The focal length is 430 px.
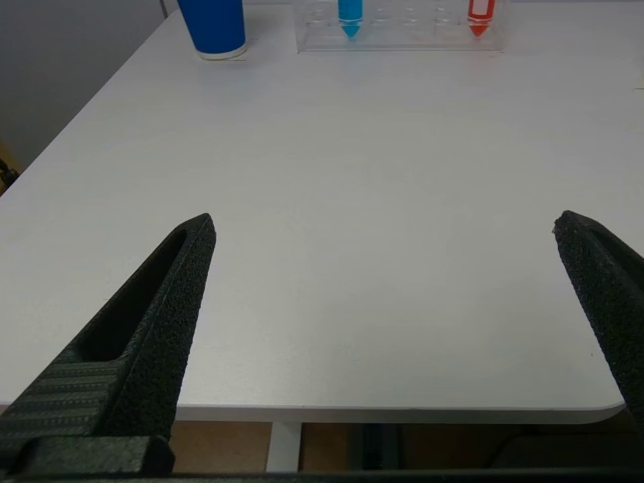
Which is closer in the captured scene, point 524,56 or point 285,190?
point 285,190

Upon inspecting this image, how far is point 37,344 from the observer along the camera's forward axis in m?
0.256

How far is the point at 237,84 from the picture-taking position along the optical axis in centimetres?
47.4

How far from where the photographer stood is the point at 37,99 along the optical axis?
849 millimetres

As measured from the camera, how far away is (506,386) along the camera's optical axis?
0.214 metres

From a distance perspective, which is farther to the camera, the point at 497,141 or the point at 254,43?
the point at 254,43

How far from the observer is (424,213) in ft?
1.011

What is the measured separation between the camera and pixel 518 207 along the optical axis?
1.004 ft

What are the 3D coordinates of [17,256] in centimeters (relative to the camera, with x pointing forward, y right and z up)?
(30.7, -20.5, -1.0)

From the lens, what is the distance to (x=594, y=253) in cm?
9.8

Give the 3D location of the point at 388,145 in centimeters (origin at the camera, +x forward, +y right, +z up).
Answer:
(37.3, 5.9, 8.3)

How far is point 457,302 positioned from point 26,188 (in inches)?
13.49

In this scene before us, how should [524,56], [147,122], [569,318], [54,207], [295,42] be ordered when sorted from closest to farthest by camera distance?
1. [569,318]
2. [54,207]
3. [147,122]
4. [524,56]
5. [295,42]

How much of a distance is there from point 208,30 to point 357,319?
0.399 m

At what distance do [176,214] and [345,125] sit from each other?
0.172 meters

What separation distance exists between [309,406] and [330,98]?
31.7 centimetres

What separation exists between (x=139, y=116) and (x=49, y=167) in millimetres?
95

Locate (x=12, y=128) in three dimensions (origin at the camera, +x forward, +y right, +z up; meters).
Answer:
(0.912, -0.620, 0.227)

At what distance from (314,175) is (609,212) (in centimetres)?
22.3

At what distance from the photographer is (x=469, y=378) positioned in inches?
8.63

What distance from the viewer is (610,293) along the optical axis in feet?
0.296

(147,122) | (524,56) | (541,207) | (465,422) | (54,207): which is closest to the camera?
(465,422)

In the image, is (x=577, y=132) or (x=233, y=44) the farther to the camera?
(x=233, y=44)
